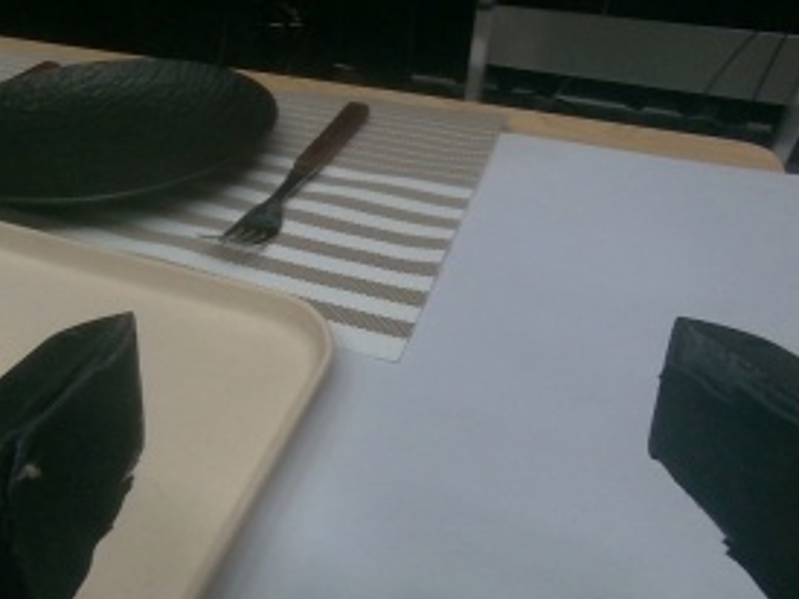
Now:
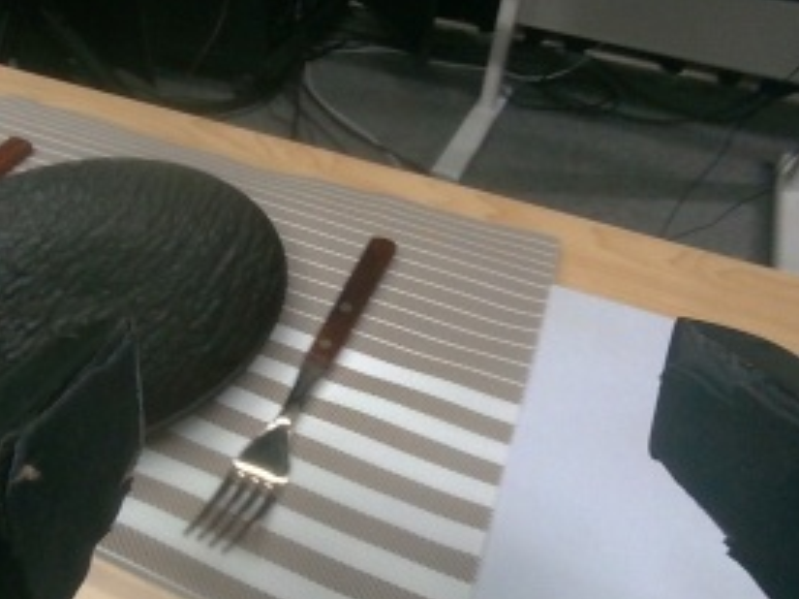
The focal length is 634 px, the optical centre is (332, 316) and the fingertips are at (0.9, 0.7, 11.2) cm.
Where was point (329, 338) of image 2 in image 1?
[311, 152]
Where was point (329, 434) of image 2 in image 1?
[311, 207]
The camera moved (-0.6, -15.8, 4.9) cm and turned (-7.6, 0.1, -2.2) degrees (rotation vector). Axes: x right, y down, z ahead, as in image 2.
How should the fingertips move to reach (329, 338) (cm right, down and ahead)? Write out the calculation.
In image 1: (311, 152)
Lens distortion: small
Corrected for the turn = (311, 152) rotated by (7.6, -0.1, 2.2) degrees = (317, 58)
Parallax in y = 58 - 338 = -280 px
Pixels from centre = 58 - 316 = -258 px
Depth = (focal length * move down - pixels from centre * move ahead) / parallax = (634 * (-15.8) - (-258) * 4.9) / (-280) = (-10017.2 - (-1264.2)) / (-280) = -8753 / (-280) = 31.3 cm
Right of the camera = (x - centre x) * depth / focal length = (329 - 332) * 31.3 / 634 = -0.1 cm
Down from the camera = (y - centre y) * depth / focal length = (338 - 316) * 31.3 / 634 = 1.1 cm
Offset = (right, down, depth) - fingertips = (-0.1, 1.1, 31.3) - (0.9, 0.7, 11.2) = (-1.0, 0.4, 20.1) cm
Between the fingers? no
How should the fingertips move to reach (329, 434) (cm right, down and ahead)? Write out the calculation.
In image 1: (311, 207)
Lens distortion: small
Corrected for the turn = (311, 207) rotated by (7.6, -0.1, 2.2) degrees = (315, 117)
Parallax in y = 117 - 434 = -317 px
Pixels from centre = 117 - 316 = -199 px
Depth = (focal length * move down - pixels from centre * move ahead) / parallax = (634 * (-15.8) - (-199) * 4.9) / (-317) = (-10017.2 - (-975.1)) / (-317) = -9042.1 / (-317) = 28.5 cm
Right of the camera = (x - centre x) * depth / focal length = (329 - 332) * 28.5 / 634 = -0.1 cm
Down from the camera = (y - centre y) * depth / focal length = (434 - 316) * 28.5 / 634 = 5.3 cm
Offset = (right, down, depth) - fingertips = (-0.1, 5.3, 28.5) - (0.9, 0.7, 11.2) = (-1.0, 4.6, 17.3) cm
Between the fingers? no
